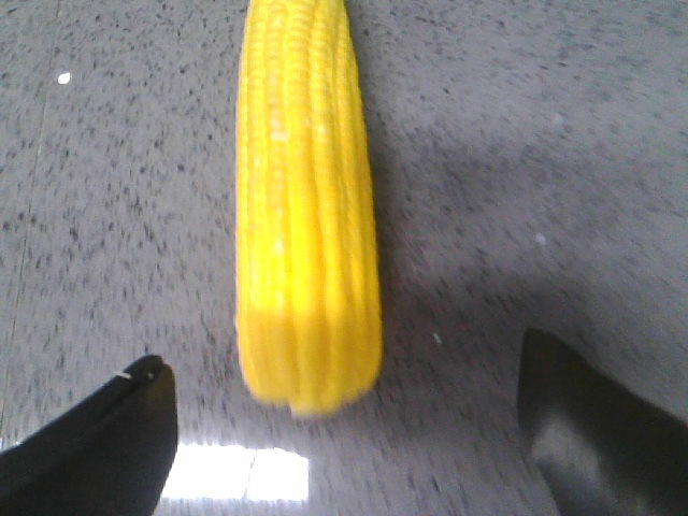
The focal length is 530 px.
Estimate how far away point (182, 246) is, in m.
0.215
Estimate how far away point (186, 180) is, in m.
0.220
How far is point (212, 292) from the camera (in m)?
0.212
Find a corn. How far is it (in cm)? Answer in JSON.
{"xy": [309, 327], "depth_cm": 16.5}
